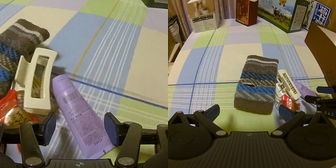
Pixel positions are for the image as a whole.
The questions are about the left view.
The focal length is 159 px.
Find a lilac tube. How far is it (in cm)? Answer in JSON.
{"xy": [80, 111], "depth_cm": 17.9}
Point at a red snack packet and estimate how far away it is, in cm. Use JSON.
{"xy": [4, 109], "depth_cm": 16.4}
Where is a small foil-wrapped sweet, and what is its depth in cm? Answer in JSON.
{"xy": [15, 117], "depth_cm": 16.1}
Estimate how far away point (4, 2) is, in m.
0.398
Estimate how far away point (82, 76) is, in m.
0.231
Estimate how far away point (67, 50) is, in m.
0.263
